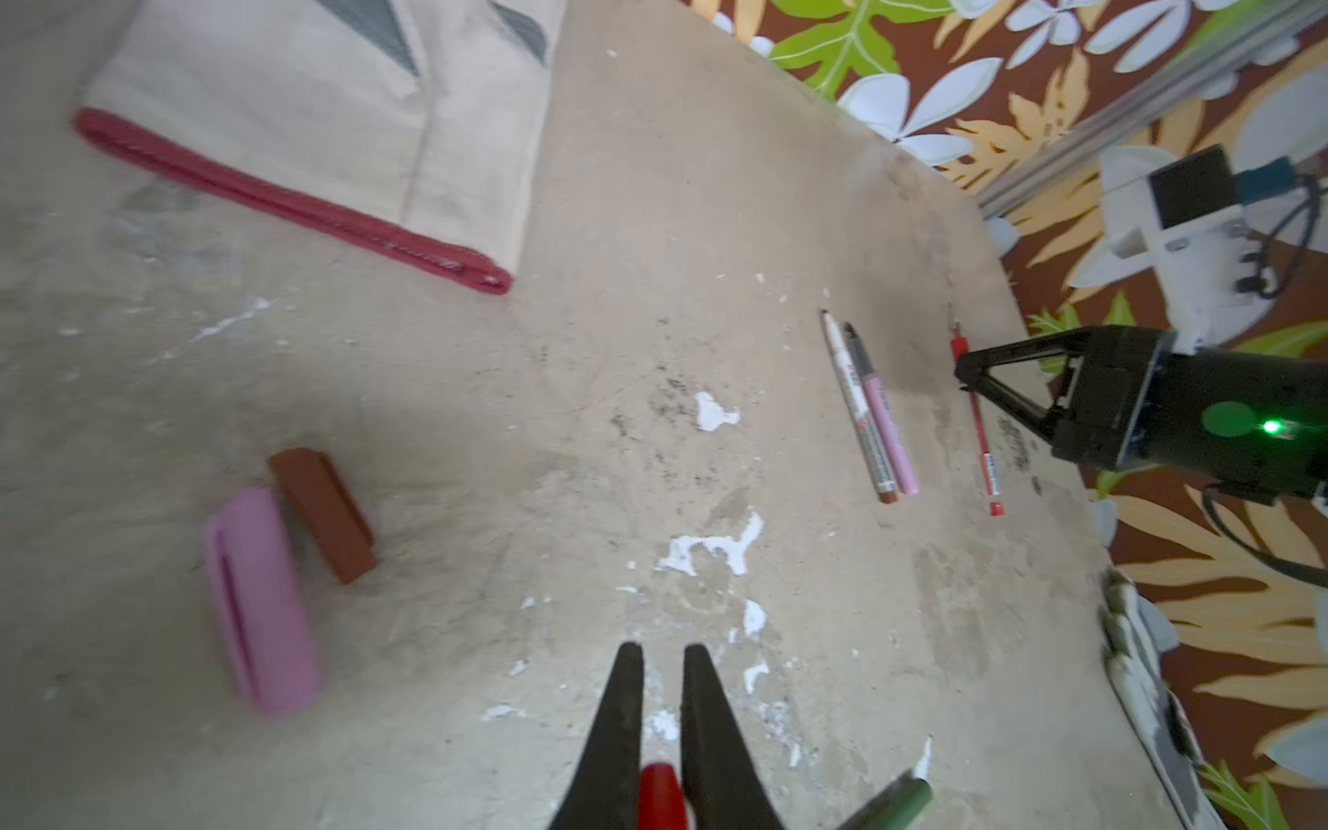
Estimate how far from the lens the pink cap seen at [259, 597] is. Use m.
approx. 0.126 metres
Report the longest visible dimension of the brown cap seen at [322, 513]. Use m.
approx. 0.042 metres
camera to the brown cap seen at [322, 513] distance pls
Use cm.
approx. 14.0 centimetres
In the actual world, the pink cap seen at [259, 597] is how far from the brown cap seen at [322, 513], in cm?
approx. 2.4 centimetres
